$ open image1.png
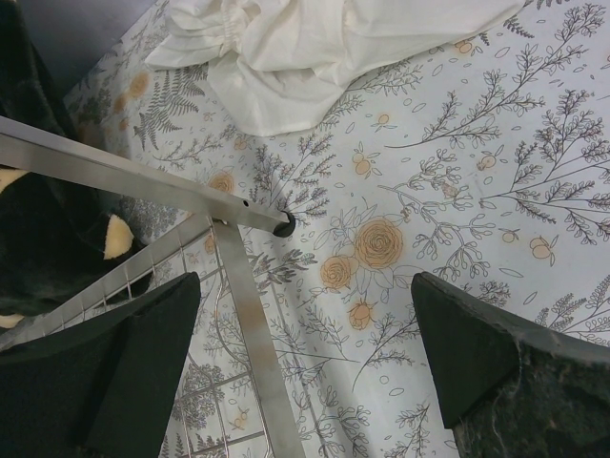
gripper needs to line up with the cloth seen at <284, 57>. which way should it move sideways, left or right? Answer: Left
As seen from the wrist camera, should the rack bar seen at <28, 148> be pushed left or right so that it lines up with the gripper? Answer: Right
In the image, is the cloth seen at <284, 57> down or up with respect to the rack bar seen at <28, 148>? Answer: Up
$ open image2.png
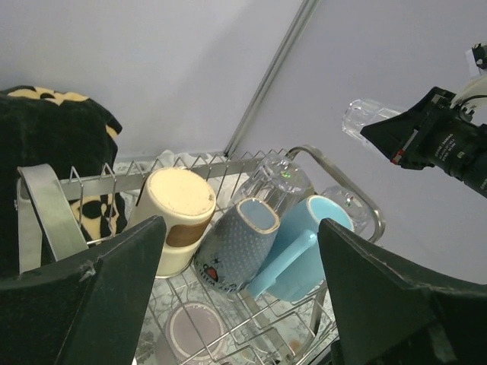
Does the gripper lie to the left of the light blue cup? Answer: Yes
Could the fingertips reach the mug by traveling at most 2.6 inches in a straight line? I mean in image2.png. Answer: No
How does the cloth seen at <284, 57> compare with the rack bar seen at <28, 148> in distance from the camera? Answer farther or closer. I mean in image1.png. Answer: Farther
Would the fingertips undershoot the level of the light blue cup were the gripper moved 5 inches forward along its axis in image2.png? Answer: No
